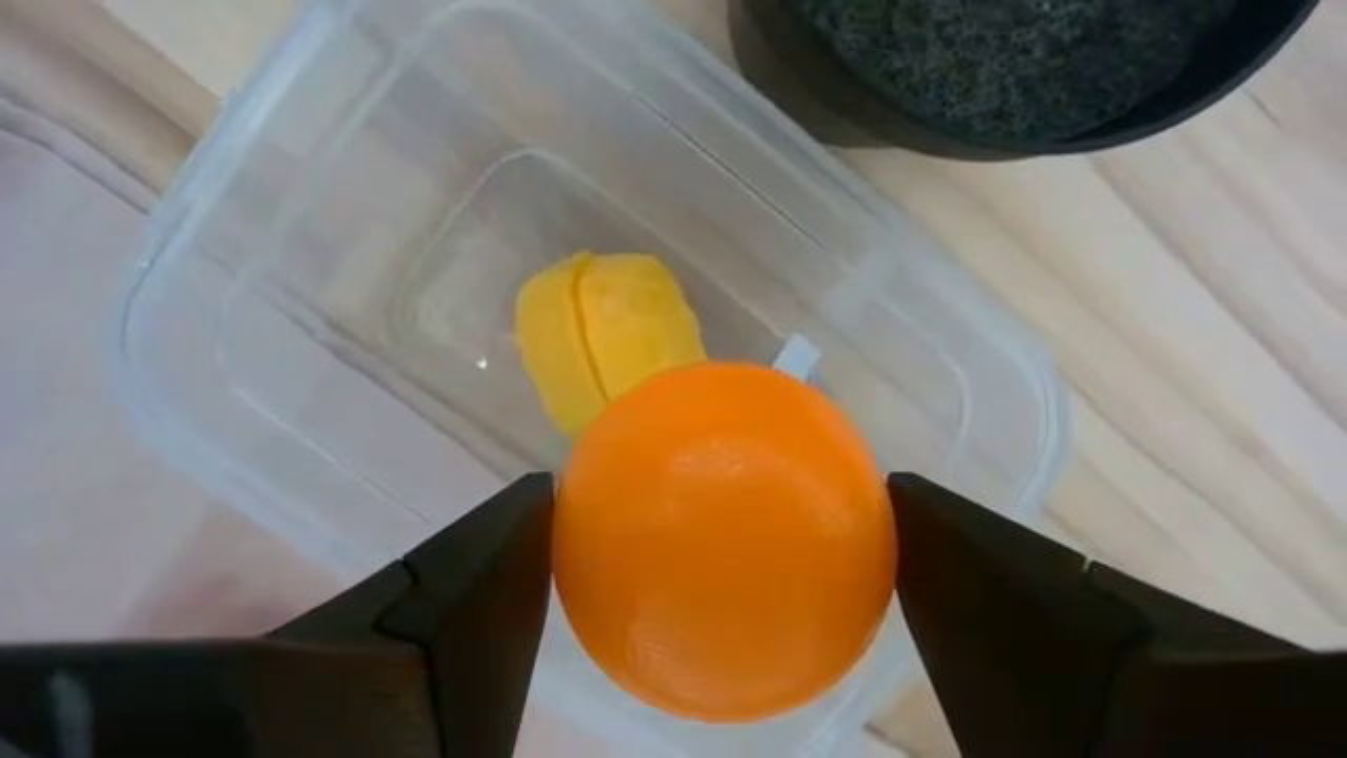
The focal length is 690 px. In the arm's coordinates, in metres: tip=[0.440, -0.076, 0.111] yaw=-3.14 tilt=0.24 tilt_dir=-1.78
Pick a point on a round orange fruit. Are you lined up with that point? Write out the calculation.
Round orange fruit: at (720, 535)
Where the gripper would land: (734, 500)
Gap right in the image ≈ -0.005 m
Gap up in the image ≈ 0.002 m
Image right, in the arm's axes = (cos(yaw), sin(yaw)) = (cos(-3.14), sin(-3.14)) = (-1.000, -0.002)
Image up, in the arm's axes = (-sin(yaw), cos(yaw)) = (0.002, -1.000)
Move = gap right · image right + gap up · image up = -0.005 · (-1.000, -0.002) + 0.002 · (0.002, -1.000) = (0.005, -0.002) m
Goal = tip + move = (0.440, -0.076) + (0.005, -0.002) = (0.445, -0.078) m
Distance to move = √(0.005² + (-0.002)²) = 0.005 m
Lined up (within 0.02 m)? 0.005 < 0.02, so yes
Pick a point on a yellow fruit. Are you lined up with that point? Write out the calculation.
Yellow fruit: at (607, 333)
Where the gripper would land: (734, 500)
Gap right in the image ≈ -0.023 m
Gap up in the image ≈ 0.023 m
Image right, in the arm's axes = (cos(yaw), sin(yaw)) = (cos(-3.14), sin(-3.14)) = (-1.000, -0.002)
Image up, in the arm's axes = (-sin(yaw), cos(yaw)) = (0.002, -1.000)
Move = gap right · image right + gap up · image up = -0.023 · (-1.000, -0.002) + 0.023 · (0.002, -1.000) = (0.023, -0.023) m
Goal = tip + move = (0.440, -0.076) + (0.023, -0.023) = (0.463, -0.099) m
Distance to move = √(0.023² + (-0.023)²) = 0.033 m
Lined up (within 0.02 m)? 0.033 ≥ 0.02, so no
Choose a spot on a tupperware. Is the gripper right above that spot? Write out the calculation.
Tupperware: at (213, 316)
Where the gripper would land: (734, 500)
Gap right in the image ≈ -0.143 m
Gap up in the image ≈ 0.026 m
Image right, in the arm's axes = (cos(yaw), sin(yaw)) = (cos(-3.14), sin(-3.14)) = (-1.000, -0.002)
Image up, in the arm's axes = (-sin(yaw), cos(yaw)) = (0.002, -1.000)
Move = gap right · image right + gap up · image up = -0.143 · (-1.000, -0.002) + 0.026 · (0.002, -1.000) = (0.143, -0.026) m
Goal = tip + move = (0.440, -0.076) + (0.143, -0.026) = (0.583, -0.102) m
Distance to move = √(0.143² + (-0.026)²) = 0.145 m
Lined up (within 0.02 m)? 0.145 ≥ 0.02, so no
